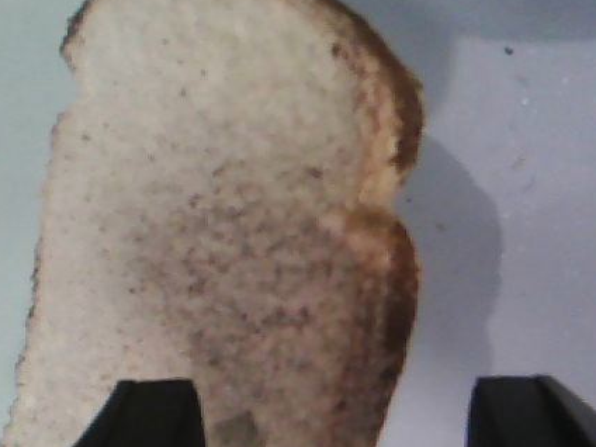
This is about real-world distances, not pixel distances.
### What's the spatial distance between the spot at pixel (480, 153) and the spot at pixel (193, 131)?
About 62 mm.

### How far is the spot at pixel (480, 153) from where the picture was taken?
Roughly 152 mm from the viewpoint.

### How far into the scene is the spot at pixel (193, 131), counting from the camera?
Somewhere near 142 mm.

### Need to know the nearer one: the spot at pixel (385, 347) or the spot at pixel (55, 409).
The spot at pixel (385, 347), it seems.

